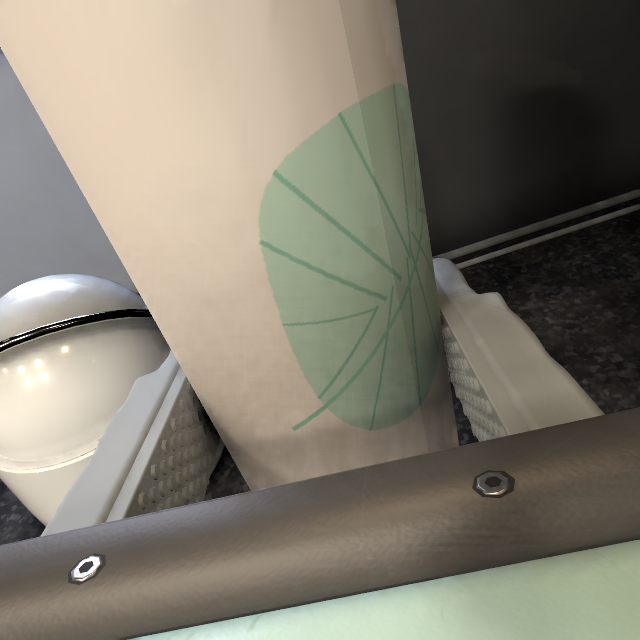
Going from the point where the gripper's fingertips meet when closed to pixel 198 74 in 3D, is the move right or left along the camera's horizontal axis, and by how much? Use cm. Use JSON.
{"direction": "left", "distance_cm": 1.7}

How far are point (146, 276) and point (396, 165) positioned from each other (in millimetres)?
48

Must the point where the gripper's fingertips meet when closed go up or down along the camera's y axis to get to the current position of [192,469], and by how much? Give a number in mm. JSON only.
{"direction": "down", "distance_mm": 34}

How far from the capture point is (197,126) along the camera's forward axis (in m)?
0.078

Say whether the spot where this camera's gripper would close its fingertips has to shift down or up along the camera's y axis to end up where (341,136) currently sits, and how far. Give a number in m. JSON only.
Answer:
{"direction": "up", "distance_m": 0.029}

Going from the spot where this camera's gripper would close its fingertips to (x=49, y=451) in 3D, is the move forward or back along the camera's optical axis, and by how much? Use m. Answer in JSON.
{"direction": "forward", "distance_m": 0.139}

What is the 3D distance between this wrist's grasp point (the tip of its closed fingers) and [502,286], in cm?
32.9

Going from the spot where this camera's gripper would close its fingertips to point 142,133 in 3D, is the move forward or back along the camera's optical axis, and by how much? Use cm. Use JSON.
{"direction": "back", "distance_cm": 10.6}

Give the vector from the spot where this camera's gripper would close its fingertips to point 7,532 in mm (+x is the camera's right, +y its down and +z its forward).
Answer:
(-222, 150, 221)

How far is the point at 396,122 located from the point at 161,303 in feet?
0.174

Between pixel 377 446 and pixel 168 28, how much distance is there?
0.092 meters

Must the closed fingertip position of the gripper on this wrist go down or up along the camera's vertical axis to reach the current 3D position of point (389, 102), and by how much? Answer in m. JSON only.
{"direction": "up", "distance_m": 0.036}

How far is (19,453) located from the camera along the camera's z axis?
327 mm

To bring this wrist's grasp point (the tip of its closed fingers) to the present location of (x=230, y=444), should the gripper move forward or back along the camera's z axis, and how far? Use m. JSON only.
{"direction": "back", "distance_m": 0.047}

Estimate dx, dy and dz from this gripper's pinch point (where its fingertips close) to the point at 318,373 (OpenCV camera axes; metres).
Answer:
(-0.001, 0.009, -0.076)

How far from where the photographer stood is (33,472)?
1.070ft

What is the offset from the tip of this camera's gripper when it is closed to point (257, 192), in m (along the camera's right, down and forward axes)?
(-0.010, -0.020, -0.101)

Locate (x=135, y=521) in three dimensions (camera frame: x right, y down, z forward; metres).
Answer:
(-0.025, 0.027, 0.077)

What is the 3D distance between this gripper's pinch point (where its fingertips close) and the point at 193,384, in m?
0.065

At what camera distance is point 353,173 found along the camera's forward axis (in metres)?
0.091
